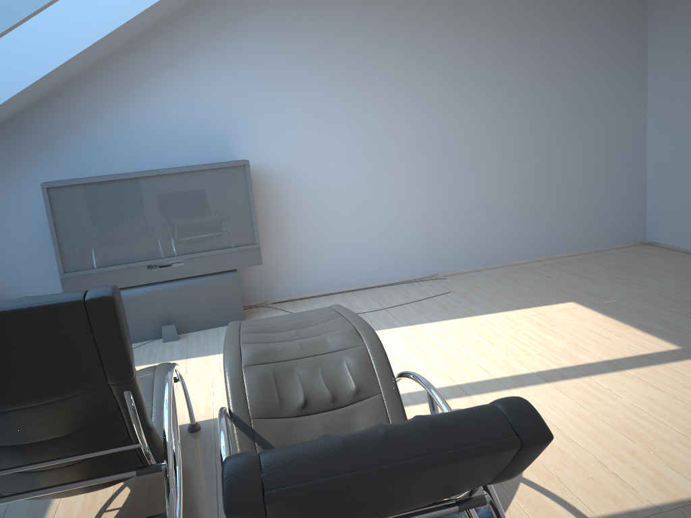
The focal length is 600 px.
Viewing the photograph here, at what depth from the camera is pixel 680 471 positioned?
8.69 feet

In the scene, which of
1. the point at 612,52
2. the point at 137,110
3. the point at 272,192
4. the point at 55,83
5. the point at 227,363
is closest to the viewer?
the point at 227,363

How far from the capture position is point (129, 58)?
5273 millimetres

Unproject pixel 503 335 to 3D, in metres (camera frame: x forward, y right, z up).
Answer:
(4.49, 1.19, -0.57)

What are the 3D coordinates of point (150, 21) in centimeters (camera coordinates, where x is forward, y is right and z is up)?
(507, -166, 201)

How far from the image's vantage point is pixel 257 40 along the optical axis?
18.0ft

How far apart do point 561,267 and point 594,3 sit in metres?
2.75

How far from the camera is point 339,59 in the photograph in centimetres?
569

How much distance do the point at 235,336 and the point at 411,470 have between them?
171 centimetres

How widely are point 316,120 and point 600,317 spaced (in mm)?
3082

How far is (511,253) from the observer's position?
6.49 meters

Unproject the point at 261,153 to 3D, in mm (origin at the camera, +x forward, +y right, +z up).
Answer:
(5685, -798, 1003)

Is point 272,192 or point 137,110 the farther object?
point 272,192

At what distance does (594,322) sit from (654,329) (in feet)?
1.36

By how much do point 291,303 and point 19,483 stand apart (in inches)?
151

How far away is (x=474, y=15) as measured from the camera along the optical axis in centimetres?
591

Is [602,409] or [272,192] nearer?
[602,409]

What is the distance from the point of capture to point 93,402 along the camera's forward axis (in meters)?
1.90

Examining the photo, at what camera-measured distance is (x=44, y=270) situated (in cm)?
544

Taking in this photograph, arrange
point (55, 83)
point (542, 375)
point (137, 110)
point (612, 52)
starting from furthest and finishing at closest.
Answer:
point (612, 52), point (137, 110), point (55, 83), point (542, 375)

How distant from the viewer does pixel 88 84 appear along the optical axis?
5237 mm

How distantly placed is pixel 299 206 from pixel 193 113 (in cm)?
130

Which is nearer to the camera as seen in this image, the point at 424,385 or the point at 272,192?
the point at 424,385
